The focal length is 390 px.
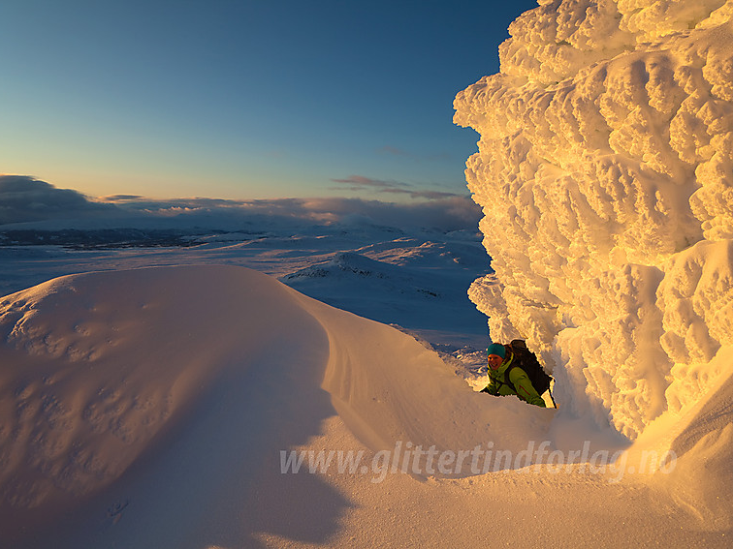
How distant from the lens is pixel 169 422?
267cm

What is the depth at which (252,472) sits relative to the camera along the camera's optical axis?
2.27m

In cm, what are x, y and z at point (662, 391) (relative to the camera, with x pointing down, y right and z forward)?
(78, 198, 269)

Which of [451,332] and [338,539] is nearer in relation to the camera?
[338,539]

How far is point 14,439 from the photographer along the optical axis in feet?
7.41

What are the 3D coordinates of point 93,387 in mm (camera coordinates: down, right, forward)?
(756, -1820, 2541)

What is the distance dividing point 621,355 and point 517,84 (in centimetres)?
298

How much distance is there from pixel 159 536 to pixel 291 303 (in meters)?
2.38

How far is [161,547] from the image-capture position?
1.90 meters

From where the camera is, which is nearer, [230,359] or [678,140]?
[678,140]

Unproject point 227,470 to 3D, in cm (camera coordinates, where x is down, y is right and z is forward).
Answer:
(117, -83, 230)

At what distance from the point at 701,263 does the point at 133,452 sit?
3.76 m

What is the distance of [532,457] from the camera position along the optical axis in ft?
9.65

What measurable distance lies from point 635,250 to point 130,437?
3785 mm

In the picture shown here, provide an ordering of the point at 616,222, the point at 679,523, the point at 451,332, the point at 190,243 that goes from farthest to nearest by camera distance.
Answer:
the point at 190,243, the point at 451,332, the point at 616,222, the point at 679,523

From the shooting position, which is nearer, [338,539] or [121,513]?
[338,539]

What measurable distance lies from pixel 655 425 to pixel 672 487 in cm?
70

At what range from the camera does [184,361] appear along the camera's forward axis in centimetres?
296

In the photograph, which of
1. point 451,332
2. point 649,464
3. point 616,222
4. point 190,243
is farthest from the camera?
point 190,243

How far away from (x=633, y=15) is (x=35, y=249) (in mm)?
31993

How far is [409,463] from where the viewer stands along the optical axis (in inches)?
102

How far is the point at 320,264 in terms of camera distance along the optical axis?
17560mm

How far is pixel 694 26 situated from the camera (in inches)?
108
